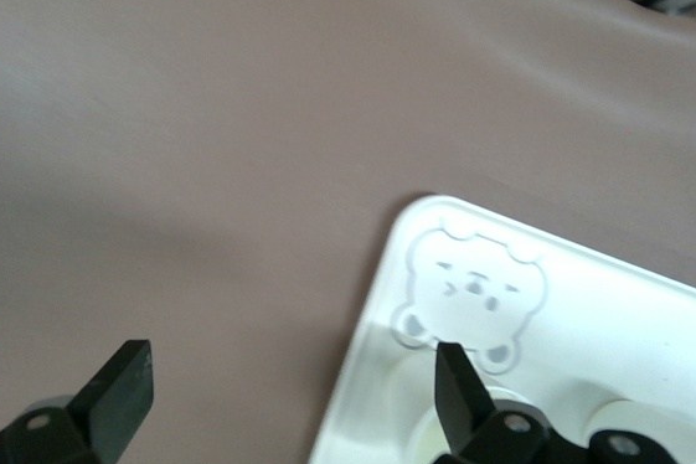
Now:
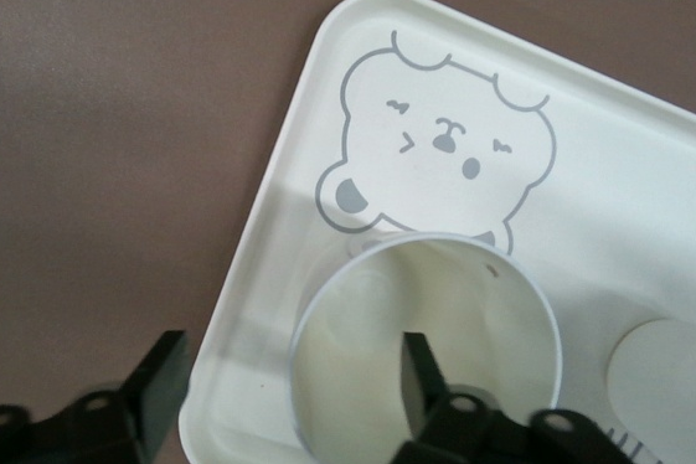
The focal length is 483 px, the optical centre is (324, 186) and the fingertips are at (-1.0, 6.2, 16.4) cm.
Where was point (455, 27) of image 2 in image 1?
[482, 216]
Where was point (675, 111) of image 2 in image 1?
[617, 262]
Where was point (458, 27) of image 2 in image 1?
[483, 215]
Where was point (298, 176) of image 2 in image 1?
[380, 314]
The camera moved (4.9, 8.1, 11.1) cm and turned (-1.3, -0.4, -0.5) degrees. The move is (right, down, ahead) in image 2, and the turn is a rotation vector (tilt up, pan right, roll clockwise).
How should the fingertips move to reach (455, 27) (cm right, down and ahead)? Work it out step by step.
In image 1: (482, 216)
Lens distortion: small
With the camera's turn undone = (482, 216) rotated by (1.3, 0.4, 0.5) degrees = (485, 206)
Shift in y = 206 - 27 = 179 px
Pixels from centre = 206 - 186 = 20 px
Depth = (focal length * move down - pixels from centre * move ahead) / shift = (483 * 8.1 - 20 * 11.1) / 179 = (3912.3 - 222) / 179 = 3690.3 / 179 = 20.6 cm
Right of the camera = (x - centre x) * depth / focal length = (455 - 324) * 20.6 / 483 = 5.6 cm
Down from the camera = (y - centre y) * depth / focal length = (27 - 186) * 20.6 / 483 = -6.8 cm
Offset = (right, down, depth) - fingertips = (5.6, -6.8, 20.6) - (-1.0, 6.2, 16.4) = (6.6, -13.0, 4.2) cm
If I closed now, would that point be between the fingertips? no
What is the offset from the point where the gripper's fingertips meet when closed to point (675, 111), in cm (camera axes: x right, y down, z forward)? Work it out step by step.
In image 1: (617, 262)
Lens distortion: small
With the camera's turn undone = (617, 262) rotated by (1.3, 0.4, 0.5) degrees = (620, 254)
Shift in y = 254 - 111 = 143 px
Pixels from centre = 254 - 186 = 68 px
Depth = (focal length * move down - pixels from centre * move ahead) / shift = (483 * 8.1 - 68 * 11.1) / 143 = (3912.3 - 754.8) / 143 = 3157.5 / 143 = 22.1 cm
Right of the camera ~ 16.3 cm
Down from the camera ~ -3.5 cm
Offset = (right, down, depth) - fingertips = (16.3, -3.5, 22.1) - (-1.0, 6.2, 16.4) = (17.3, -9.7, 5.7) cm
If I closed now, would that point be between the fingertips? no
